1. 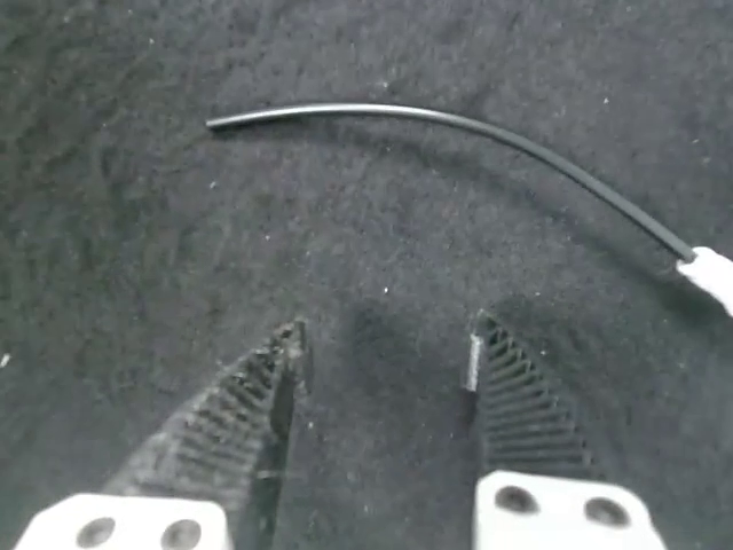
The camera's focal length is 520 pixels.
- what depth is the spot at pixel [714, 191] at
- 140 mm
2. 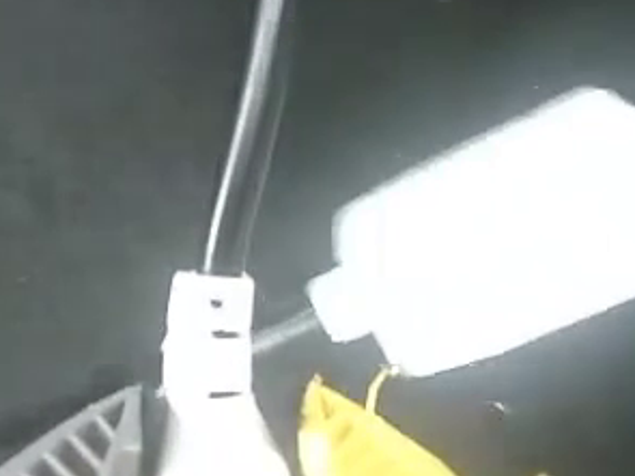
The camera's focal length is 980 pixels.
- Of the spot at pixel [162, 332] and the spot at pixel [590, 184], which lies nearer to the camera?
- The spot at pixel [590, 184]
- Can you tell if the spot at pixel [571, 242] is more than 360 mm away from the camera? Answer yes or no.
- No
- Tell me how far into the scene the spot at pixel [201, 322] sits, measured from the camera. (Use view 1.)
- 138 mm
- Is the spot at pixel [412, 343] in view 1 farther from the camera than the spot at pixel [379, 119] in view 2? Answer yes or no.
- No
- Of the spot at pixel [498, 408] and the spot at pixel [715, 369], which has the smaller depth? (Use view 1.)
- The spot at pixel [498, 408]
